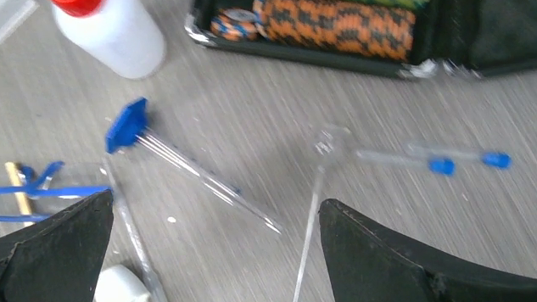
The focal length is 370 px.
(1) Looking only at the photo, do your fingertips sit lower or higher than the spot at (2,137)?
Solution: The fingertips are lower in the photo.
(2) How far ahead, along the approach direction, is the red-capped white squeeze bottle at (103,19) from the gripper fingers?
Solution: I'd say 14.7 cm.
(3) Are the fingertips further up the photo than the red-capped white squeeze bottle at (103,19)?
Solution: No.
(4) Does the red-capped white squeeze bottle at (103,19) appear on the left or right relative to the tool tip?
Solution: Left!
